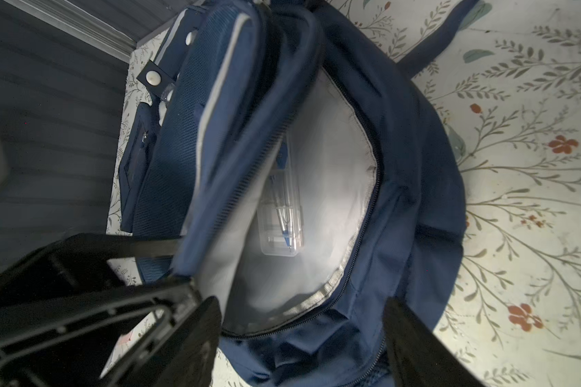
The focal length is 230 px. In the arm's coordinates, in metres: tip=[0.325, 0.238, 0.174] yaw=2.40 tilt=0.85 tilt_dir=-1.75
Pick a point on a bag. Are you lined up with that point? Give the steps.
Bag: at (362, 262)
Spot straight below the gripper: (366, 274)
Gap right in the picture: about -0.003 m
Gap up in the picture: about 0.008 m
Picture right, in the arm's axes = (cos(yaw), sin(yaw)) = (cos(2.40), sin(2.40)) = (-0.737, 0.675)
Picture up, in the arm's axes = (-sin(yaw), cos(yaw)) = (-0.675, -0.737)
Move = gap right * picture right + gap up * picture up = -0.003 * (-0.737, 0.675) + 0.008 * (-0.675, -0.737) = (-0.003, -0.008) m
Target = tip + move = (0.325, 0.238) + (-0.003, -0.008) = (0.322, 0.230) m
Distance to move = sqrt((-0.003)^2 + (-0.008)^2) = 0.009 m
Lined up (within 0.02 m)? 0.009 < 0.02, so yes
